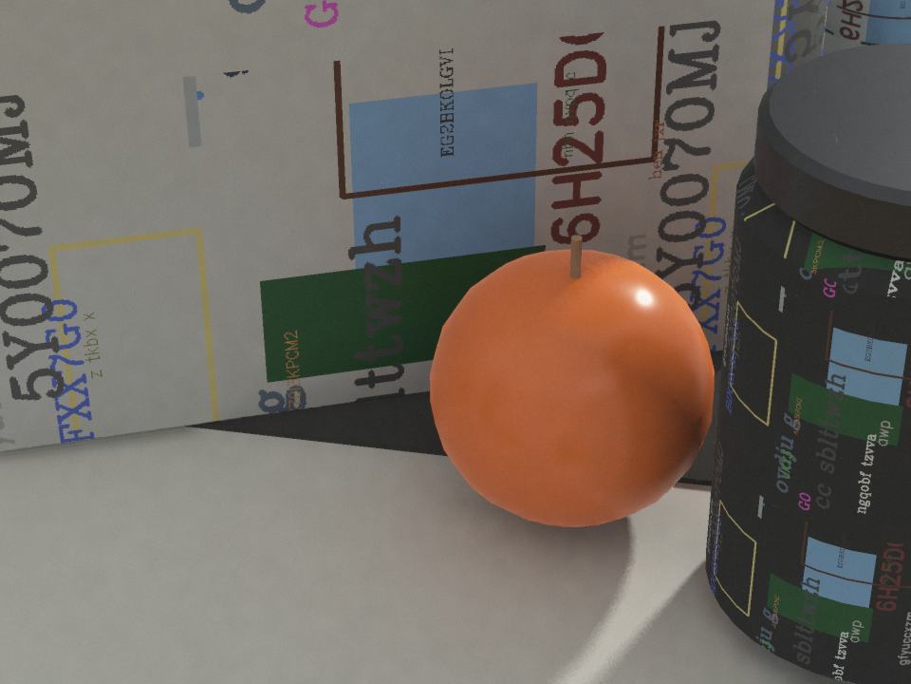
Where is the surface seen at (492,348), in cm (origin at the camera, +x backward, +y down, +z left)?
(-44.3, 0.1, -0.8)

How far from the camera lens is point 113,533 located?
47.5cm

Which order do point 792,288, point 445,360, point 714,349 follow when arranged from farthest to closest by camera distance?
point 714,349, point 445,360, point 792,288

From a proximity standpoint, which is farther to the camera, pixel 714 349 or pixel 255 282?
pixel 714 349

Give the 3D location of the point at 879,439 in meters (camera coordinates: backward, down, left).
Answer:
(-0.385, 0.019, -0.083)

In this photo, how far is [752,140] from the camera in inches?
19.71

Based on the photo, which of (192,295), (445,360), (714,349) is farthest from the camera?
(714,349)

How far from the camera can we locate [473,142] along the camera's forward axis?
1.582 ft

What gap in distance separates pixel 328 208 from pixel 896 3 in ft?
0.845

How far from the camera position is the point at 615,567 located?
0.464 metres

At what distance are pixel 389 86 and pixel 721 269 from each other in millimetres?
109

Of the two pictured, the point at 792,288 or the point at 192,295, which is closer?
the point at 792,288

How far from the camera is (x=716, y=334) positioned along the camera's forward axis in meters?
0.532

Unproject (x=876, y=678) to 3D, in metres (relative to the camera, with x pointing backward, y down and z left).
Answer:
(-0.418, 0.072, -0.090)

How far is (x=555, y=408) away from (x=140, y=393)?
0.121 metres

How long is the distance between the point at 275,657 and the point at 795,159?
16.3 centimetres

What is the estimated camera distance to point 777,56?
0.592 m

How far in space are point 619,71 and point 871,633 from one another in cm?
15.2

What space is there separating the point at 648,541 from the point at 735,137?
0.349 ft

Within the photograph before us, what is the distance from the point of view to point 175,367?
0.498 metres

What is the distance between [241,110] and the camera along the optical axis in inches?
18.23

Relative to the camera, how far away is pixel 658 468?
44.7 cm
